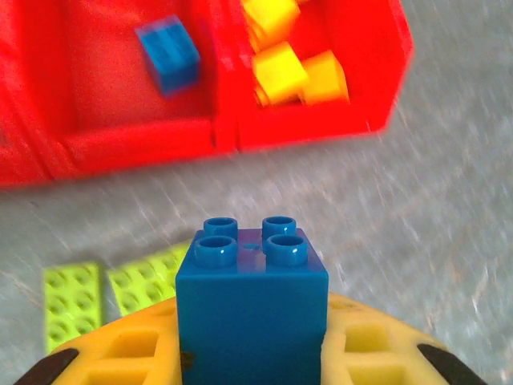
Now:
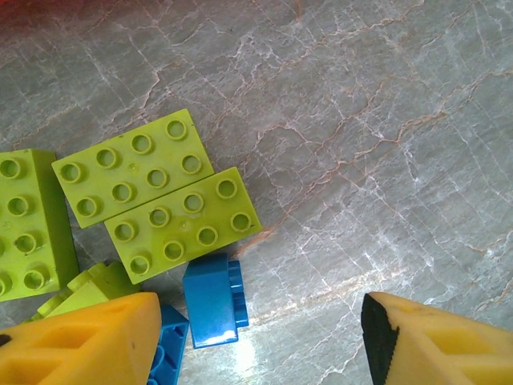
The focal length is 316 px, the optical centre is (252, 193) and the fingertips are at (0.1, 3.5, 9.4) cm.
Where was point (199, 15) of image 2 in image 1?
[207, 175]
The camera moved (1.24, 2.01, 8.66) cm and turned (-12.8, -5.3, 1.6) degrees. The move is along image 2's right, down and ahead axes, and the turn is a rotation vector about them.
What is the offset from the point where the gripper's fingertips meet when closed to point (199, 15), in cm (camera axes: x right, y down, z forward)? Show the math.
Same point in image 1: (207, 175)
Lens distortion: small
Without the rotation = (207, 175) rotated by (12.8, 5.3, -1.6) degrees = (234, 103)
Parallax in y = 103 - 15 = 88 px
Pixels from centre = 103 - 193 = -90 px
Depth = (focal length · move down - pixels from centre · move ahead) / parallax = (316 · 2.01 - (-90) · 8.66) / 88 = (635.16 - (-779.4)) / 88 = 1414.56 / 88 = 16.1 cm
Right of the camera = (x - centre x) · depth / focal length = (199 - 252) · 16.1 / 316 = -2.7 cm
Down from the camera = (y - centre y) · depth / focal length = (15 - 193) · 16.1 / 316 = -9.1 cm
Offset = (right, down, depth) - fingertips = (-2.7, -9.1, 16.1) - (0.1, 3.5, 9.4) = (-2.8, -12.6, 6.7) cm
Between the fingers? no
